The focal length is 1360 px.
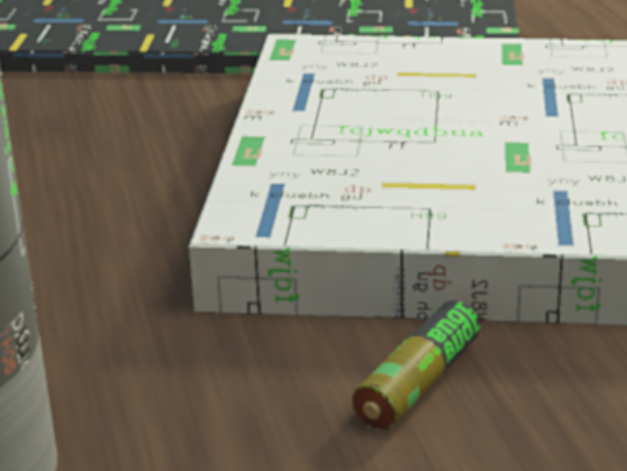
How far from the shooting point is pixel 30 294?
0.34 metres

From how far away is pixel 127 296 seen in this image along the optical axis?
0.44m

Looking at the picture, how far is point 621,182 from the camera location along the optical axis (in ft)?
1.46

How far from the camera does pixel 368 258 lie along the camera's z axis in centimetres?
41.3
